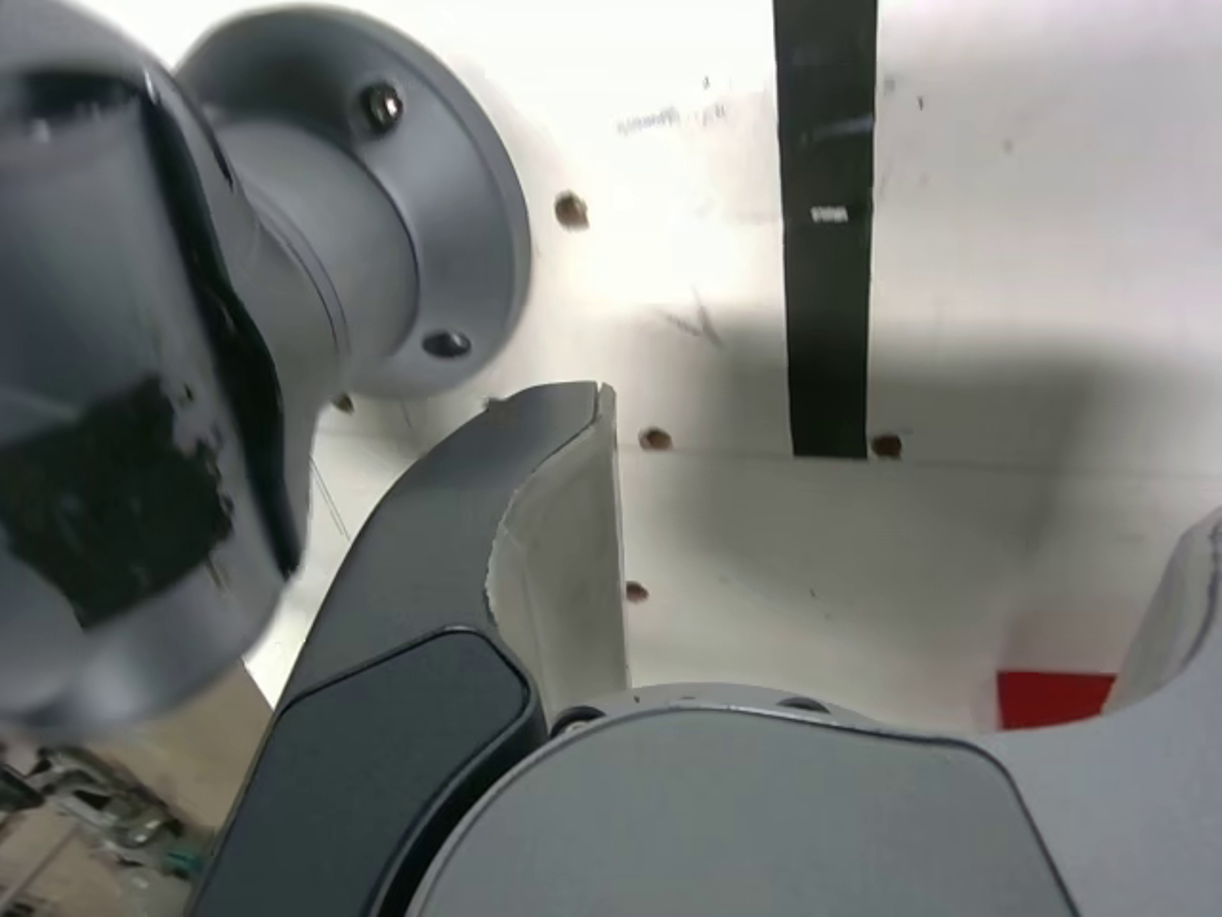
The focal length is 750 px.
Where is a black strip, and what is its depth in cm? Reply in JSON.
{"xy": [825, 37], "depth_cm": 15.0}
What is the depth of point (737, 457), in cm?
21.7
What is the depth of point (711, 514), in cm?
23.2
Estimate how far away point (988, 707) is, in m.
0.245
